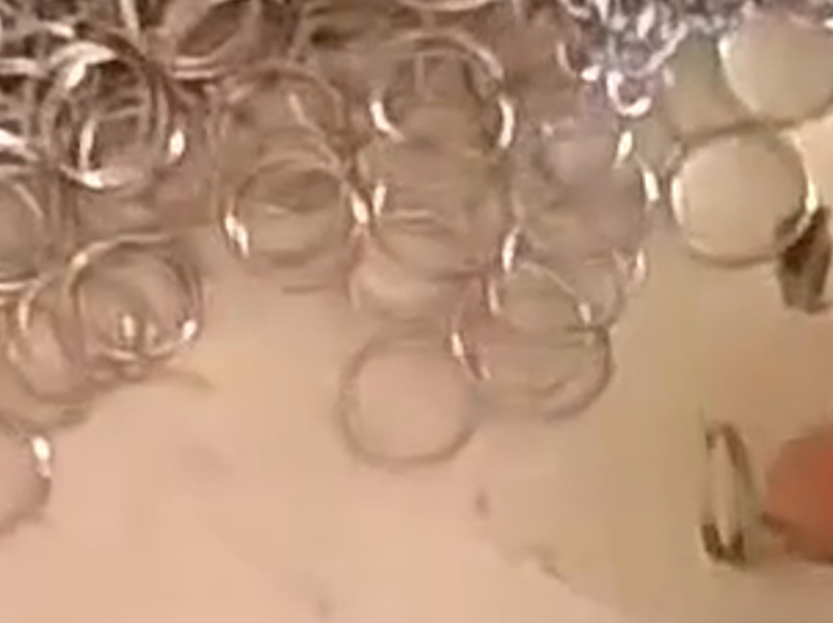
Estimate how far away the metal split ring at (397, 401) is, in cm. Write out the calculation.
Edges: (334, 403), (474, 403)
Physical size: about 2.5 cm
Size in the image = 474 - 334 = 140 px
Focal length: about 2080 px
Distance = focal length * physical size / size in the image = 2080 * 2.5 / 140 = 37.1 cm
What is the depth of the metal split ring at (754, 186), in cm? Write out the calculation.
Edges: (666, 202), (822, 202)
Physical size: about 2.7 cm
Size in the image = 822 - 666 = 156 px
Distance = focal length * physical size / size in the image = 2080 * 2.7 / 156 = 36.0 cm
